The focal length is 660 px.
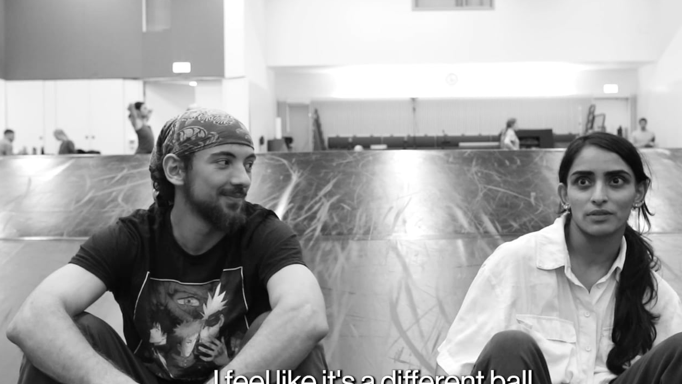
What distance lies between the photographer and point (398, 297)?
214 centimetres

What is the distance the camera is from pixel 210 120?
60.4 inches

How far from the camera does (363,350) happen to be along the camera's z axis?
1856 mm

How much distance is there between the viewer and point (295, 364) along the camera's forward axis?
4.15 ft

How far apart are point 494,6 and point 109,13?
7625 millimetres

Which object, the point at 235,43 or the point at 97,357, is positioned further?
the point at 235,43

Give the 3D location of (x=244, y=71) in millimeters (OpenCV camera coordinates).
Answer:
(-1762, -2209, 12114)

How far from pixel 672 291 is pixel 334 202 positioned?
1904 millimetres

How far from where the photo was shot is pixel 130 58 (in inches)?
491

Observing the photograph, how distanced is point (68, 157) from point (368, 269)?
2.30 metres

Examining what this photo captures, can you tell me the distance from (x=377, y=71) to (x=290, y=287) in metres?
13.1

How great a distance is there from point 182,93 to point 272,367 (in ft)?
40.3

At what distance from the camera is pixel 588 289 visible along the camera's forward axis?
53.8 inches

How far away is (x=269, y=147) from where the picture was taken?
12.9 m

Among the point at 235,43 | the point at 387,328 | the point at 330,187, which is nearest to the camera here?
the point at 387,328

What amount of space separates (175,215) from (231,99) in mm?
10889

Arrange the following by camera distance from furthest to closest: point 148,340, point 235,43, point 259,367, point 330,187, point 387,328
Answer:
point 235,43, point 330,187, point 387,328, point 148,340, point 259,367

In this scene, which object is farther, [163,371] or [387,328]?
[387,328]

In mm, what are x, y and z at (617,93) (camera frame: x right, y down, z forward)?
(6130, -2189, 14214)

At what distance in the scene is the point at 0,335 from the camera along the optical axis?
201cm

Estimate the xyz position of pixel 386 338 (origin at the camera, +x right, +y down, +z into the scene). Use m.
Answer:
(0.13, 0.42, 1.91)

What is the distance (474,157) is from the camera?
376 cm

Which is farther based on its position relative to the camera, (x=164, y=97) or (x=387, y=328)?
(x=164, y=97)
